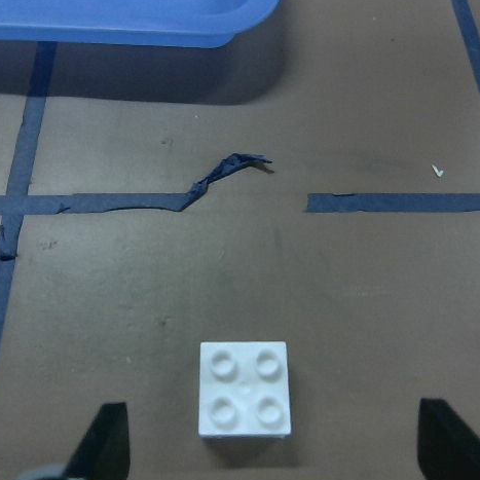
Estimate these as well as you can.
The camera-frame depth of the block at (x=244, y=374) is 17.2 centimetres.
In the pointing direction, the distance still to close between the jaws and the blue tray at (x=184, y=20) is 8.7 centimetres.
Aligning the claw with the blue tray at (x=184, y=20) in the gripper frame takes 3.7 centimetres left and 15.5 centimetres up.
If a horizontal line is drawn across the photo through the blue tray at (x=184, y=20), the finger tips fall below it.
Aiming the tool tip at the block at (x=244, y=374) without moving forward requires 0.9 centimetres left and 0.8 centimetres up.
